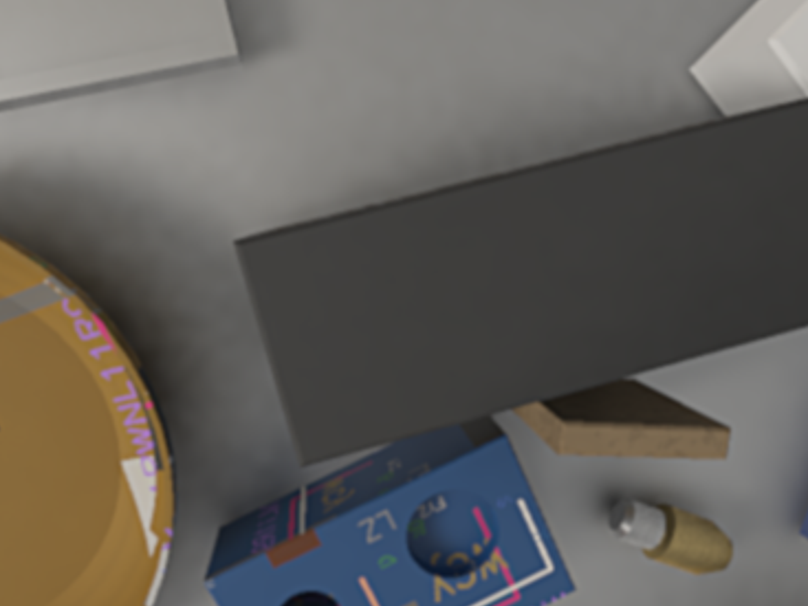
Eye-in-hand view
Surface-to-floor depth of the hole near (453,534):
0.7 cm
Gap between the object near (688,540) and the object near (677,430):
2.7 cm
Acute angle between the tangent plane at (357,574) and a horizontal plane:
0 deg
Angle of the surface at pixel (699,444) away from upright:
90 deg
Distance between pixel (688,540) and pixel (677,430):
6.3 cm
